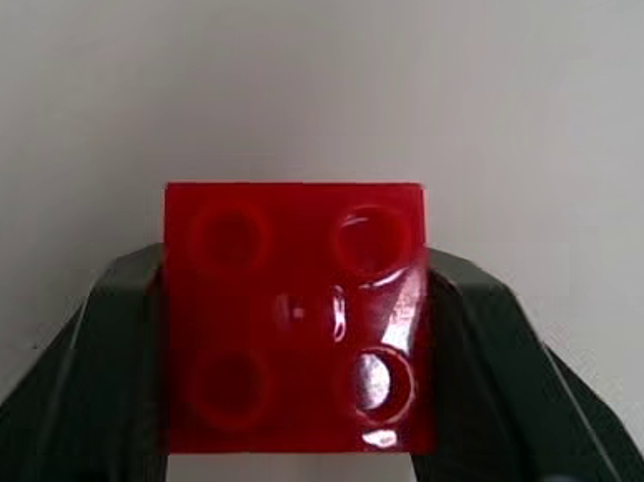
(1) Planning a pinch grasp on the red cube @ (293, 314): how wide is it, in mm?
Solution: Approx. 31mm
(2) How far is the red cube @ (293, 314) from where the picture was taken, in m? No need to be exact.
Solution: Approx. 0.08m
